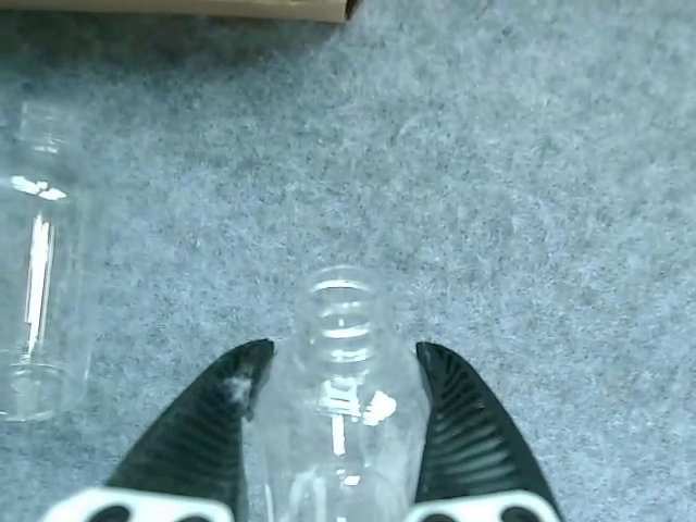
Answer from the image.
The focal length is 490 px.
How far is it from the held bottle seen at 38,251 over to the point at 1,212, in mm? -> 19 millimeters
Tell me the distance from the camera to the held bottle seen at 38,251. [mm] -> 194 millimeters
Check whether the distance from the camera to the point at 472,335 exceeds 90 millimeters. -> yes
